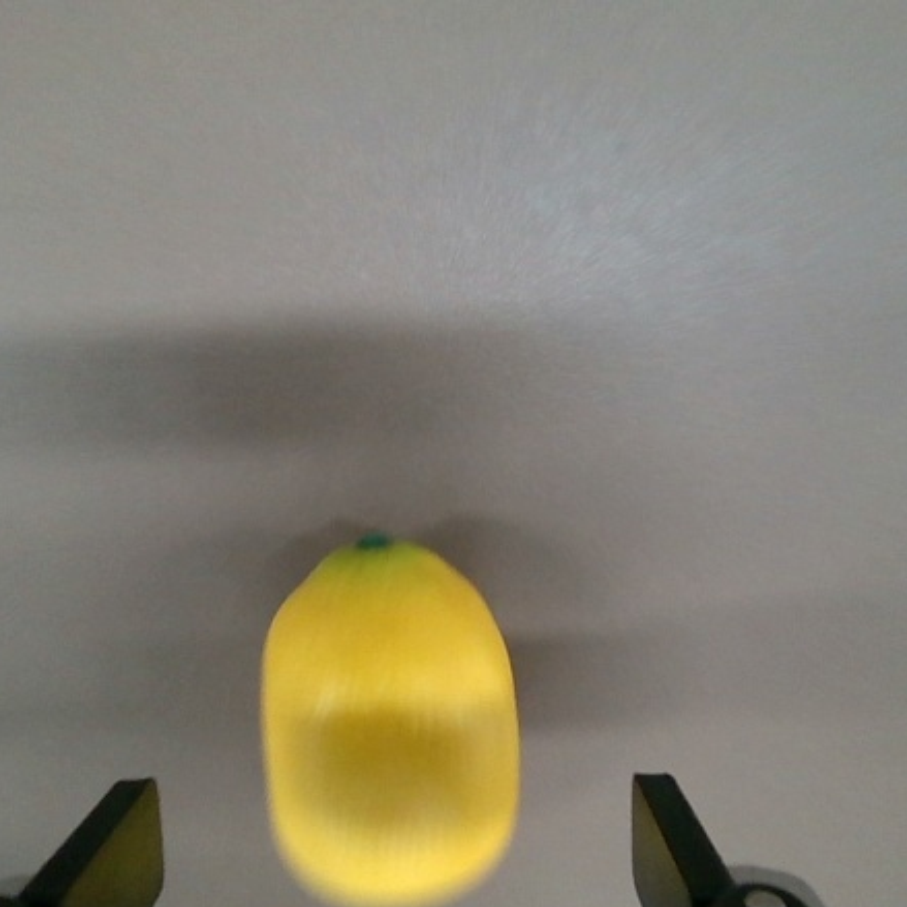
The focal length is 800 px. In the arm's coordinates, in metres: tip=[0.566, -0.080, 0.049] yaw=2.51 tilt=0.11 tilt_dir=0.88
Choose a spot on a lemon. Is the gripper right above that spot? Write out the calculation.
Lemon: at (391, 726)
Spot straight below the gripper: (396, 790)
Offset right in the image ≈ -0.001 m
Offset up in the image ≈ 0.013 m
Image right, in the arm's axes = (cos(yaw), sin(yaw)) = (cos(2.51), sin(2.51)) = (-0.807, 0.590)
Image up, in the arm's axes = (-sin(yaw), cos(yaw)) = (-0.590, -0.807)
Move = offset right * image right + offset up * image up = -0.001 * (-0.807, 0.590) + 0.013 * (-0.590, -0.807) = (-0.007, -0.011) m
Target = tip + move = (0.566, -0.080) + (-0.007, -0.011) = (0.559, -0.091) m
Distance to move = sqrt((-0.007)^2 + (-0.011)^2) = 0.013 m
Lined up (within 0.02 m)? 0.013 < 0.02, so yes
